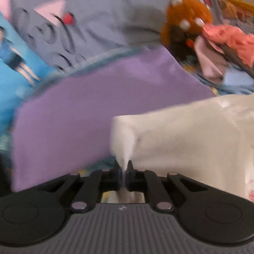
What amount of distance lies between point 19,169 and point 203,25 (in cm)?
51.1

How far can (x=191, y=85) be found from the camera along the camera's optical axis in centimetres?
24.8

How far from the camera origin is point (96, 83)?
0.287 metres

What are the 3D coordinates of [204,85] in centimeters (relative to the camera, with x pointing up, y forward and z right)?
(7.8, 24.1, 14.7)

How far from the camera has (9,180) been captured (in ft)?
0.668

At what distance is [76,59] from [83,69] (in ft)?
0.154

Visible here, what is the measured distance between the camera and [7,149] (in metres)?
0.257

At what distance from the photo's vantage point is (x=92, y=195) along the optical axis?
0.218 ft

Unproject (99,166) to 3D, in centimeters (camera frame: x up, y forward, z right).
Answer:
(-5.1, 18.1, -3.6)

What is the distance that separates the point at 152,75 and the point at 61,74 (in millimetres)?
269

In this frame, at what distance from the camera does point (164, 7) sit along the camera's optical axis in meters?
0.357

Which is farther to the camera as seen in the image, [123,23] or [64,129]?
[123,23]

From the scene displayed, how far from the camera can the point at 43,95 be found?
29.0 centimetres

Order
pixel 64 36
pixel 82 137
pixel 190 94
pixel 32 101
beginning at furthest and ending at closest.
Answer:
pixel 64 36 > pixel 32 101 > pixel 190 94 > pixel 82 137

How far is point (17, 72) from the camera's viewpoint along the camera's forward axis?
0.257m

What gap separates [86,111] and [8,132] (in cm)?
24.7
